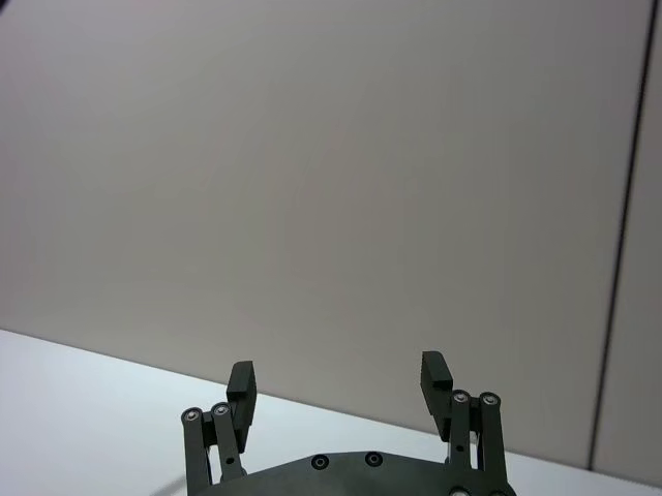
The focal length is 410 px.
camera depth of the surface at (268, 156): 16.7 in
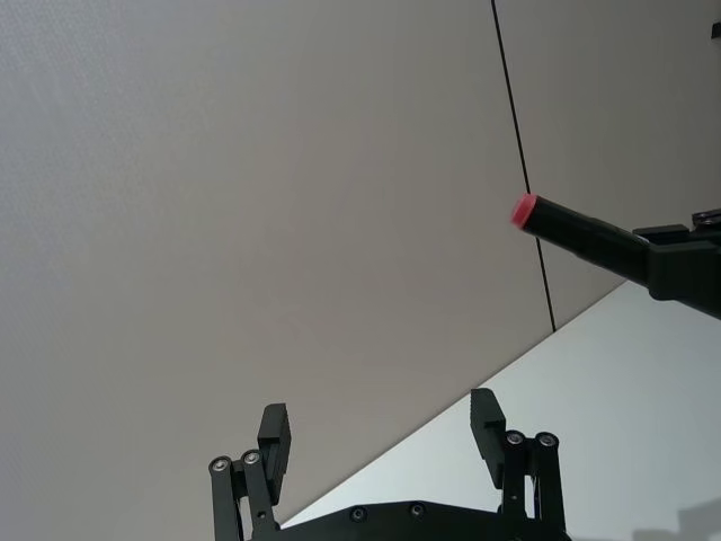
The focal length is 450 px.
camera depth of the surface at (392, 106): 14.5 in
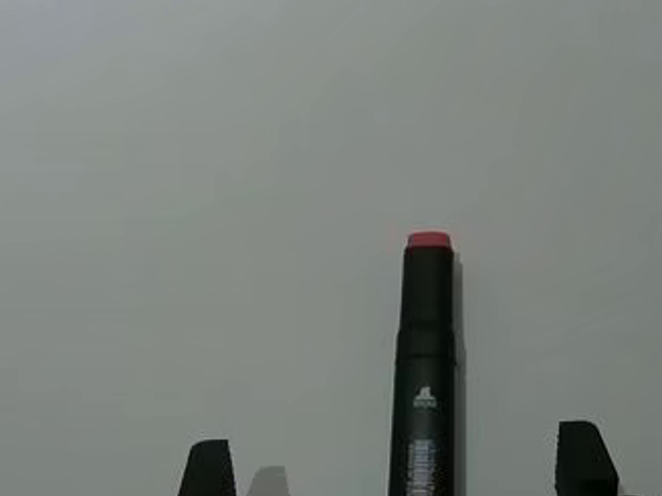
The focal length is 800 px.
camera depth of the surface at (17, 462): 9.2 in
